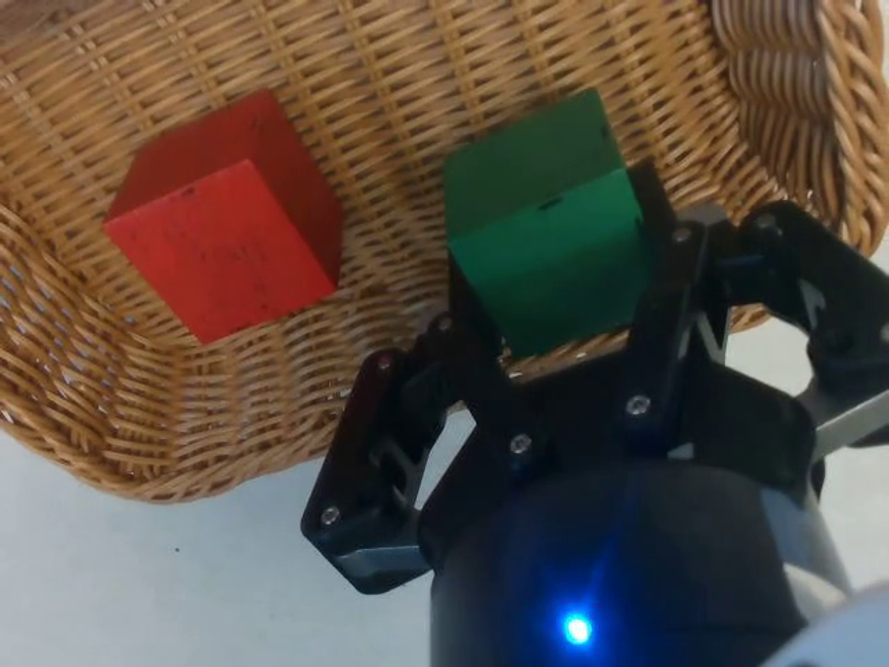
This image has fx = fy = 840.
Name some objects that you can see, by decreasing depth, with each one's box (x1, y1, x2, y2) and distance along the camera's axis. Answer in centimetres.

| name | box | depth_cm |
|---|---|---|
| wicker basket | [0, 0, 889, 502] | 28.2 |
| red cube | [104, 90, 343, 343] | 23.8 |

